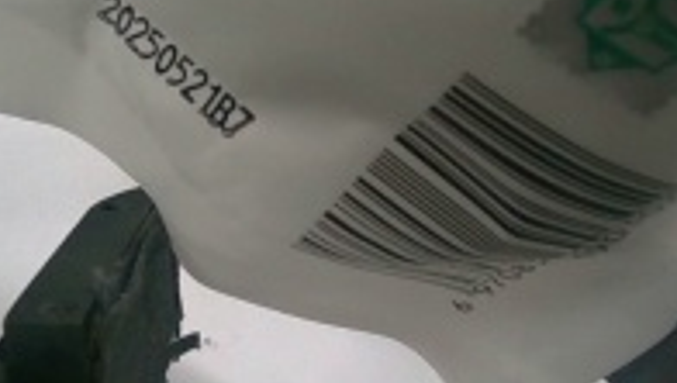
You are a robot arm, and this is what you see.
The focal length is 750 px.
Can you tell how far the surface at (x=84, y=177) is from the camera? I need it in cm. Around 19.5 cm.
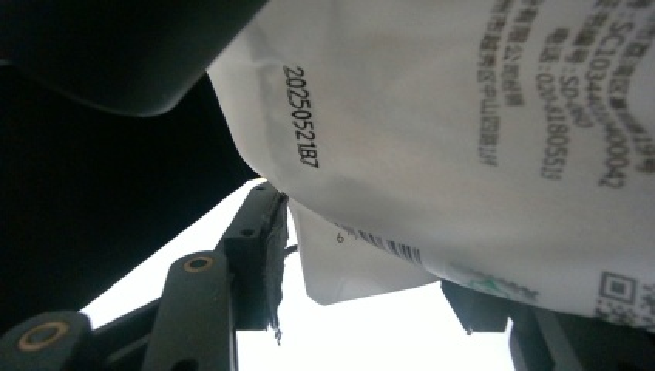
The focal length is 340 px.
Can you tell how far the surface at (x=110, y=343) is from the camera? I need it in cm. Around 6.2 cm.
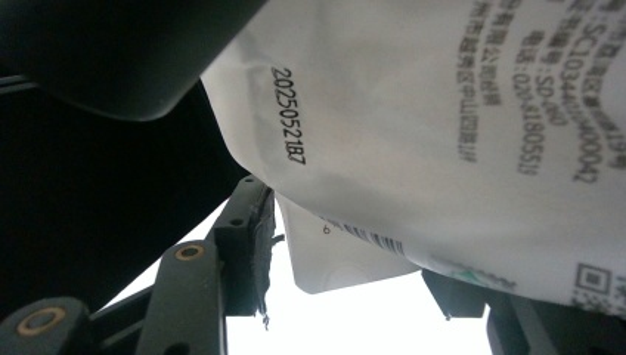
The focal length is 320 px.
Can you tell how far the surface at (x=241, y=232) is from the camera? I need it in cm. Around 7.8 cm.
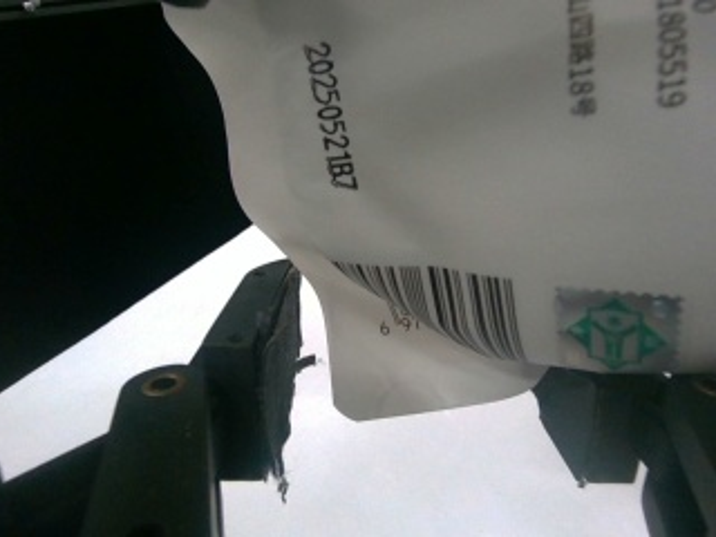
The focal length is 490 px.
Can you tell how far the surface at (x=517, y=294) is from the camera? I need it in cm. Around 7.0 cm.
